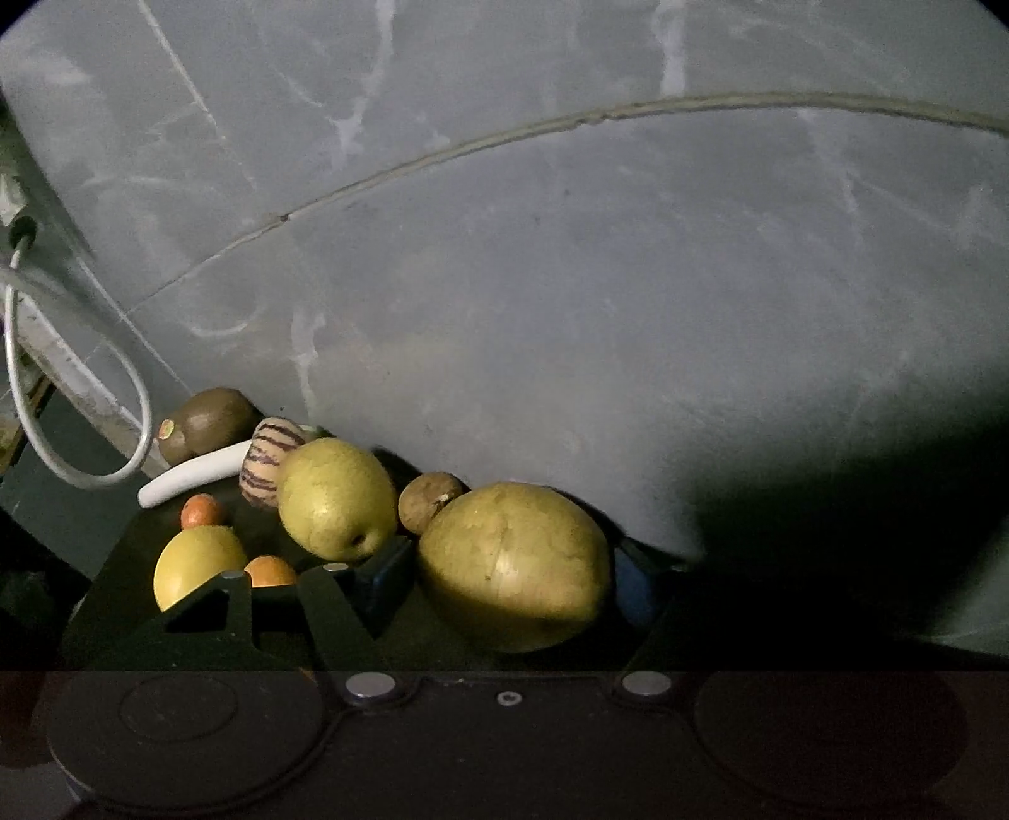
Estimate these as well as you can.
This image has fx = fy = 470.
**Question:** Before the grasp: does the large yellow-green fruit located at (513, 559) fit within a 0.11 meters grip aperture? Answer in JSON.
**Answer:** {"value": true}

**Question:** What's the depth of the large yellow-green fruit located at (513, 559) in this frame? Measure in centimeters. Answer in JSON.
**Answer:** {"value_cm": 11.8}

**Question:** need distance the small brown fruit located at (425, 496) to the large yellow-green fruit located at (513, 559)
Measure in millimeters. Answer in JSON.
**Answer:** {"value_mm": 84}

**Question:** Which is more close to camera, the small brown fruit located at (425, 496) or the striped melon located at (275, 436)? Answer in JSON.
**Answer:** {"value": "small brown fruit"}

